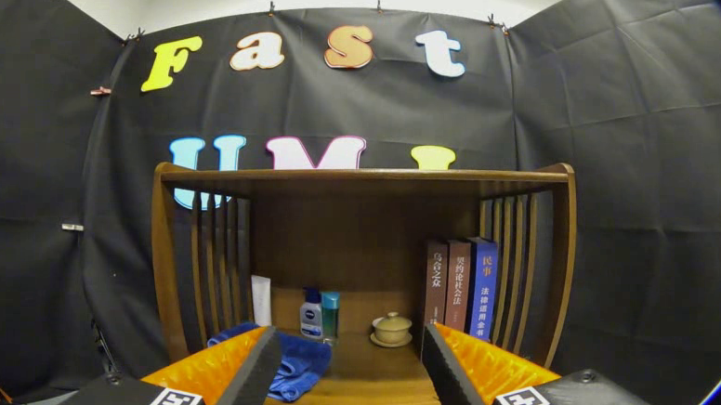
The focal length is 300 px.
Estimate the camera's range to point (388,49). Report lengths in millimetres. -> It's roughly 1220 millimetres from the lens.
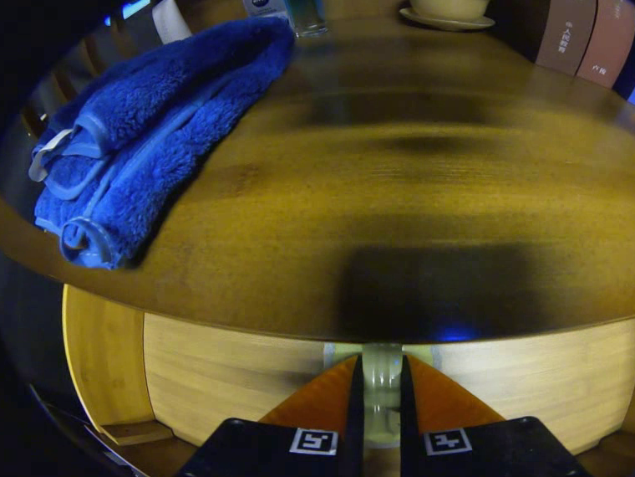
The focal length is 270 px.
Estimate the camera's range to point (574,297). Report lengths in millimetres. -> It's roughly 52 millimetres from the lens.
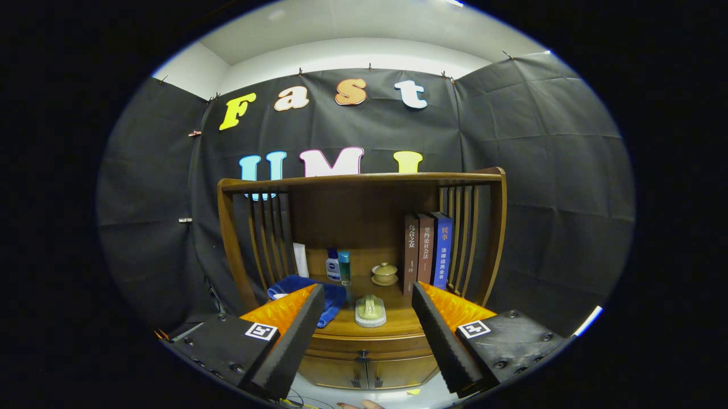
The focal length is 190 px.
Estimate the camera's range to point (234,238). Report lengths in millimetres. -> It's roughly 313 millimetres from the lens.
